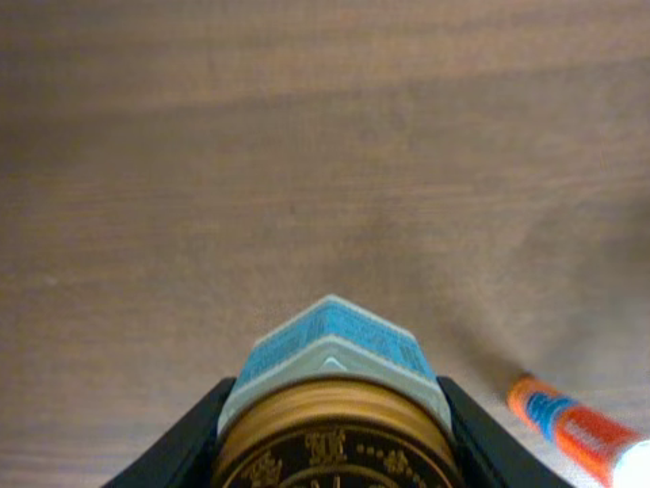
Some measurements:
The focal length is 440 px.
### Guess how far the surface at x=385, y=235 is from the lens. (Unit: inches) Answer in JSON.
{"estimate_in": 12.5}

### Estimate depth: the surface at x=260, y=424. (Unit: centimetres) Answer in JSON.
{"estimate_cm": 6.8}

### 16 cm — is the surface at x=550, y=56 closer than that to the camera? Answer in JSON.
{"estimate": false}

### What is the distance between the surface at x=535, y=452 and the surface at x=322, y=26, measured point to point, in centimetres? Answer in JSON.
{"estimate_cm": 34.7}

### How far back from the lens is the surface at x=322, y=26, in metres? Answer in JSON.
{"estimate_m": 0.341}

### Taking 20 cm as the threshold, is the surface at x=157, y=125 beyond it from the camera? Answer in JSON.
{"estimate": true}

